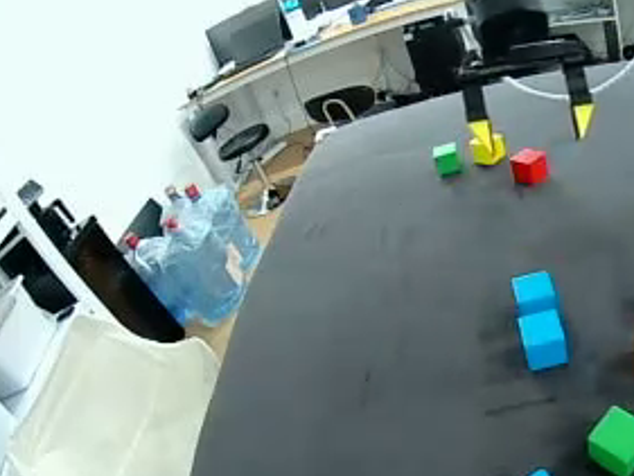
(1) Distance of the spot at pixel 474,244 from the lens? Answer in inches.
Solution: around 18.2 in
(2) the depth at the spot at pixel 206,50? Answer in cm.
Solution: around 333.9 cm
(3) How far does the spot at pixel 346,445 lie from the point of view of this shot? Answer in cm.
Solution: around 34.6 cm
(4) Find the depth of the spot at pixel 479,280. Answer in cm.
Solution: around 41.9 cm
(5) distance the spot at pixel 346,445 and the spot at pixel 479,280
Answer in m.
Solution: around 0.193 m
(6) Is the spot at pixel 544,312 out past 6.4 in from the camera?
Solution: yes
